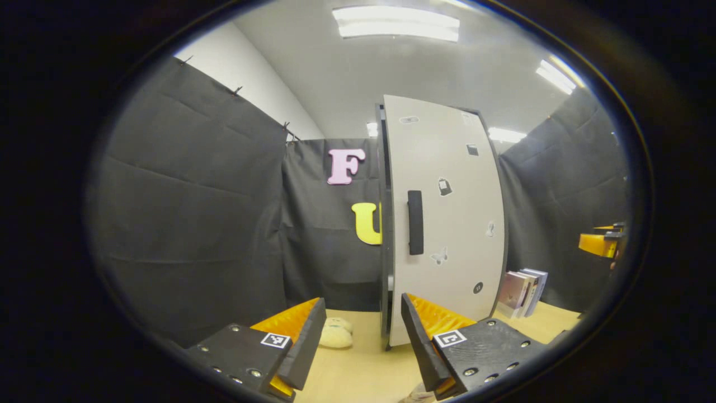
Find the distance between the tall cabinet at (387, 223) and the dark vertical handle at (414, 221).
About 9.2 centimetres
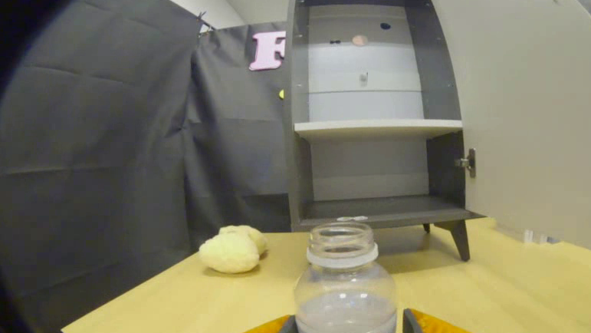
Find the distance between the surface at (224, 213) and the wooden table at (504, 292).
About 110.7 centimetres
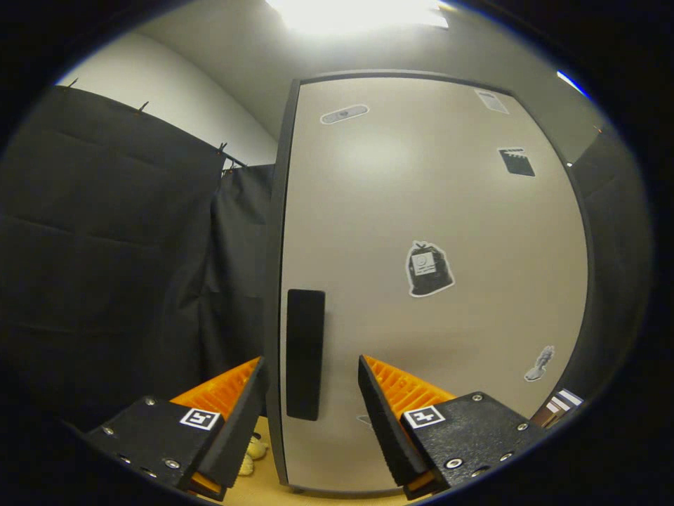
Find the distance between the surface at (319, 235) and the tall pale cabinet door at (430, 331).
About 14.0 centimetres
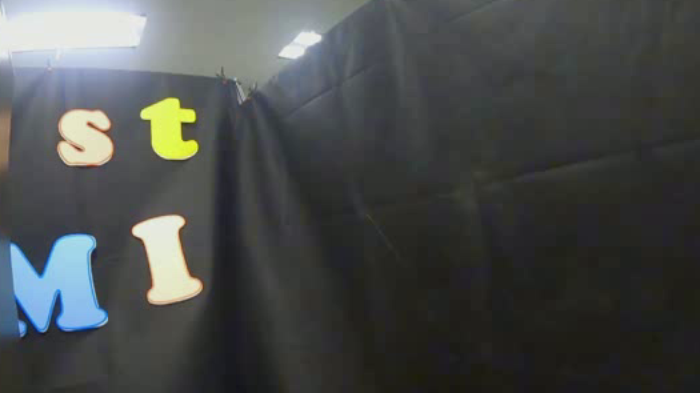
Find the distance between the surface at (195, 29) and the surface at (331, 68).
About 210.9 centimetres
